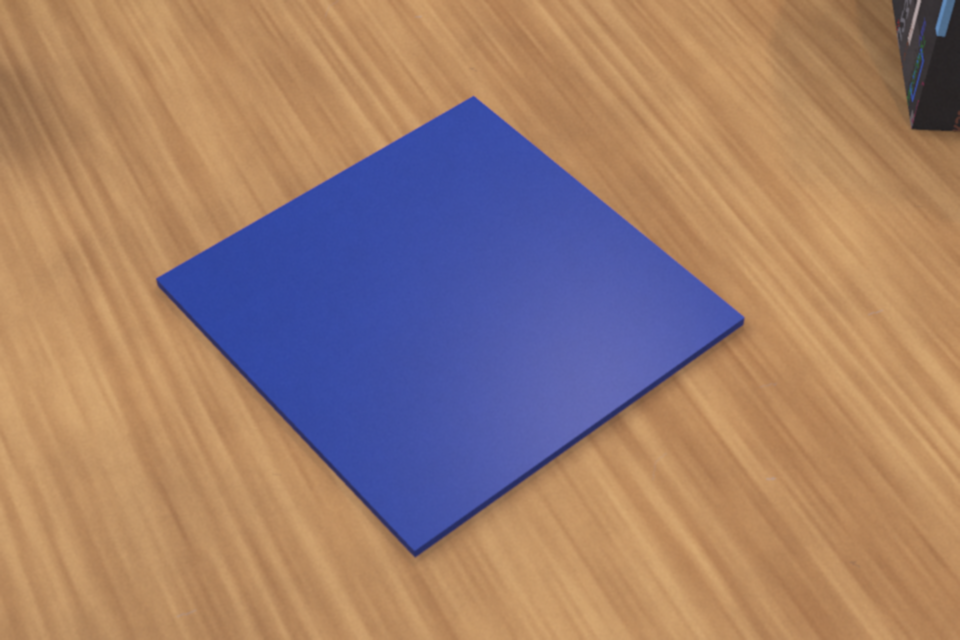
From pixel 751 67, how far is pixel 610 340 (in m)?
0.113

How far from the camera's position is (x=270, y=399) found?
15.82 inches

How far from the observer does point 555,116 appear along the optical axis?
1.537 ft

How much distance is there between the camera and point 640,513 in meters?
0.385

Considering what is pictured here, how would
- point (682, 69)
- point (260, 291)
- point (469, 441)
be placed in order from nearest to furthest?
point (469, 441)
point (260, 291)
point (682, 69)

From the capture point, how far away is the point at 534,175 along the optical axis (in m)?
0.450

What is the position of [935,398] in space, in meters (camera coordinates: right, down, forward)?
(0.111, 0.019, 0.406)

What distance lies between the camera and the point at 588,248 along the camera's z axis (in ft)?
1.420

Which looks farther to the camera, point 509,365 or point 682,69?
point 682,69

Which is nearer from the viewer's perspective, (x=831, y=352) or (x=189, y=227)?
(x=831, y=352)

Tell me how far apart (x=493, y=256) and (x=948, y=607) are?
14.2cm

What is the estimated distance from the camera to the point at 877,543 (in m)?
0.379

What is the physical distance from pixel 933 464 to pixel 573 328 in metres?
0.092

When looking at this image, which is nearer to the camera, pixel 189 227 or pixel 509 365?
pixel 509 365

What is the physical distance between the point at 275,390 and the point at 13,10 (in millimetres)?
170

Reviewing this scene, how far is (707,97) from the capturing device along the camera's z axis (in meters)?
0.473

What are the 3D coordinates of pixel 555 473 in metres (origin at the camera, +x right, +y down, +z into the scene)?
(0.018, 0.036, 0.392)

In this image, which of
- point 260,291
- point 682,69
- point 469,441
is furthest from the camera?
point 682,69

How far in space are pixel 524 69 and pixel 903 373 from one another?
14.3 centimetres

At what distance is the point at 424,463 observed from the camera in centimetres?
39.0

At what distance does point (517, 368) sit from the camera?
0.408 m

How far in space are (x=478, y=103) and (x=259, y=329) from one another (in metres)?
0.098

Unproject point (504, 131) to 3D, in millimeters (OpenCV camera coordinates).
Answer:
(7, -52, 460)
